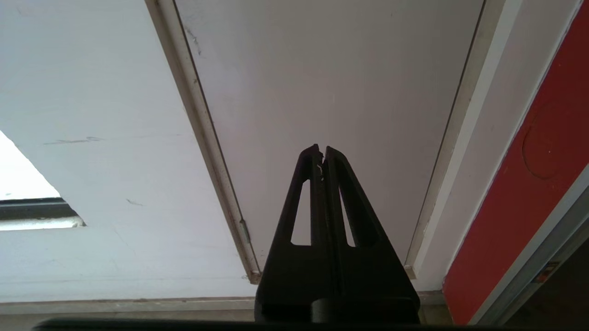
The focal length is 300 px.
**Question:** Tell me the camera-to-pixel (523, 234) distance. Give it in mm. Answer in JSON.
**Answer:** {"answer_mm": 590}

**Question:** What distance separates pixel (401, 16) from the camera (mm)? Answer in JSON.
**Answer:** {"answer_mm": 494}

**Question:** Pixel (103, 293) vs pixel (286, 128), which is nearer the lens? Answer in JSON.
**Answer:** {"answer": "pixel (286, 128)"}

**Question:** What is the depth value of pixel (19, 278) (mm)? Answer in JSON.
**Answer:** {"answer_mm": 1062}

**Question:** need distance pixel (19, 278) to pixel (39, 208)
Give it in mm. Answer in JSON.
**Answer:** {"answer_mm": 406}

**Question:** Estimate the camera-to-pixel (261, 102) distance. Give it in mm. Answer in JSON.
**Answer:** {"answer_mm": 604}

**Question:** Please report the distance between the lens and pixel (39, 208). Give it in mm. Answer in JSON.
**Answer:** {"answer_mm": 877}

